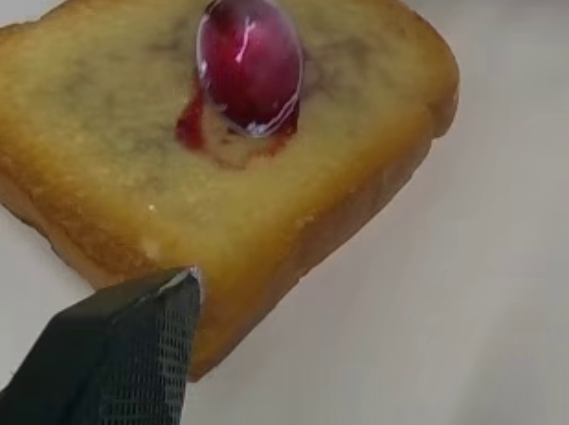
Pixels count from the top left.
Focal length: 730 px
The scene depth at pixel (55, 418) is 0.07 meters.
The depth of pixel (490, 414) is 0.17 meters.
The spoon at (246, 55) lies at roughly 0.19 meters from the camera.
Of pixel (368, 2) and the bread slice at (173, 110), the camera is farther from pixel (368, 2).
The direct distance between the spoon at (246, 55) and pixel (524, 24) works out to 0.14 meters.
